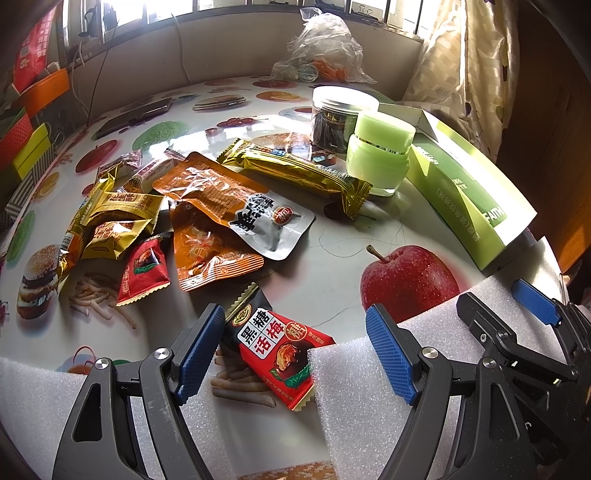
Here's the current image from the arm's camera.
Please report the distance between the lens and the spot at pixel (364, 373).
9.8cm
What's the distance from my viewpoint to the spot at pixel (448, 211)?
16.7cm
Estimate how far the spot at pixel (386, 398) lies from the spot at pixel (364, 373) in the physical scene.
1.9cm
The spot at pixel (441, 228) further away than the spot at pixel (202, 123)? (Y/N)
N
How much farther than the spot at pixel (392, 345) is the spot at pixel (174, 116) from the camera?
20.7cm
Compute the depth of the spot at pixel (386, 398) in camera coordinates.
9.0cm
